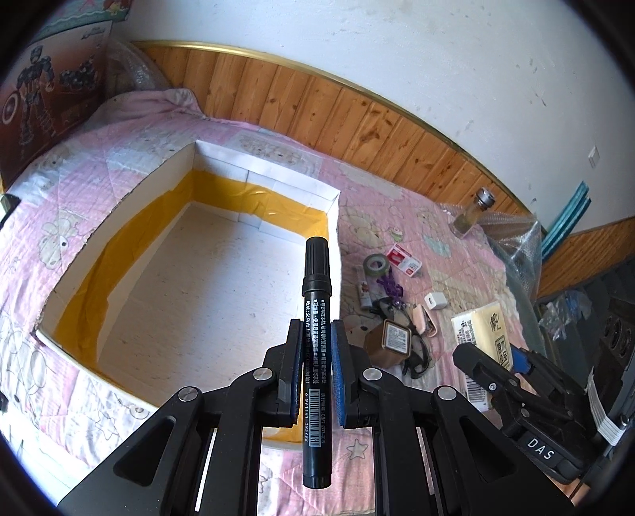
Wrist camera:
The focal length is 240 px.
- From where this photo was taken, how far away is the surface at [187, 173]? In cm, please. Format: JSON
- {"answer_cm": 30.5}
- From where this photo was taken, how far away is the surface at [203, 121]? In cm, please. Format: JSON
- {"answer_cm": 56.5}
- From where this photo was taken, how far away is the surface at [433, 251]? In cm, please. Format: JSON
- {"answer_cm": 57.0}
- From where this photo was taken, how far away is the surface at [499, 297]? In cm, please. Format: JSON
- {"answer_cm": 58.6}
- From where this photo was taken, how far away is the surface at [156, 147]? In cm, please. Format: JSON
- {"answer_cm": 42.6}
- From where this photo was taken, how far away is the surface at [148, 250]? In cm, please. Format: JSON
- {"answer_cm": 26.8}
